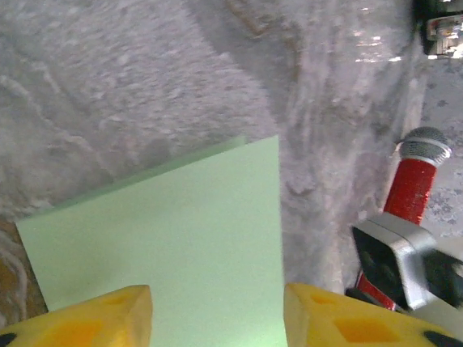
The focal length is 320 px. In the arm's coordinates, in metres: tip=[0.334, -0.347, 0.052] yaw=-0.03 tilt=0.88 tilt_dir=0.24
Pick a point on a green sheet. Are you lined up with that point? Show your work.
Green sheet: pixel (190, 232)
Where the gripper would land, going straight down: (144, 265)
Offset right in the image ≈ 0.022 m
Offset up in the image ≈ 0.007 m
Image right, in the arm's axes = (cos(yaw), sin(yaw)) = (cos(-0.03), sin(-0.03)) = (1.000, -0.030)
Image up, in the arm's axes = (-sin(yaw), cos(yaw)) = (0.030, 1.000)
Move = offset right × image right + offset up × image up = 0.022 × (1.000, -0.030) + 0.007 × (0.030, 1.000) = (0.022, 0.006) m
Target = tip + move = (0.334, -0.347) + (0.022, 0.006) = (0.356, -0.341) m
Distance to move = √(0.022² + 0.006²) = 0.023 m
Lined up (within 0.02 m)? 0.023 ≥ 0.02, so no
